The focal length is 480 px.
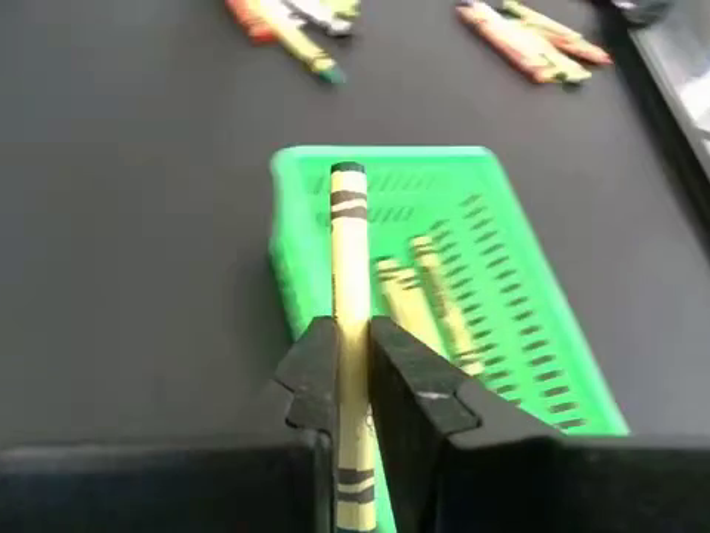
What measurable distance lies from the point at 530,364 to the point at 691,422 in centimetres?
16.7

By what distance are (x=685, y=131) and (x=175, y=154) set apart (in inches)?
16.92

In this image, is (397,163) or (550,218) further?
(550,218)

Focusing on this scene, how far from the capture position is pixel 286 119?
0.278 meters

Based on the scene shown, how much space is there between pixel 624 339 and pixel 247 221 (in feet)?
0.802

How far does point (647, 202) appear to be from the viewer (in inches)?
15.68

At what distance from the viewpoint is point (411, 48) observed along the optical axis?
36.1cm

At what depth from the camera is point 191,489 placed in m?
0.032

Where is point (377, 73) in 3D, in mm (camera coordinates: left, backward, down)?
(-15, -332, -132)

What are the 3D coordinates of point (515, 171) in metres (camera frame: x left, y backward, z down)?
(-0.110, -0.347, -0.067)

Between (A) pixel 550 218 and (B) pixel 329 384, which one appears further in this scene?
(A) pixel 550 218

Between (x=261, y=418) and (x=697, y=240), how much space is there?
44.2 cm

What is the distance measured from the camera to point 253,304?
22.0 centimetres

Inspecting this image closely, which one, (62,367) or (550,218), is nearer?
(62,367)

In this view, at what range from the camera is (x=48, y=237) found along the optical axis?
0.192m

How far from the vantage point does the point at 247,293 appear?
0.221 m

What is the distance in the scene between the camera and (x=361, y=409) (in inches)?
3.82

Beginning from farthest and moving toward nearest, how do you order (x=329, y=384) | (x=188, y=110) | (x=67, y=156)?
(x=188, y=110) → (x=67, y=156) → (x=329, y=384)

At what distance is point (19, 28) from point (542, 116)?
35.7cm

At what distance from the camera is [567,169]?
1.227ft

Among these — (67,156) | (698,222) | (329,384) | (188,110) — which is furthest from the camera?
(698,222)

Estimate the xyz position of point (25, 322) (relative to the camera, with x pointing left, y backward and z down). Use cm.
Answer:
(12.8, -17.5, 2.2)

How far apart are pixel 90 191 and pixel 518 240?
0.642ft
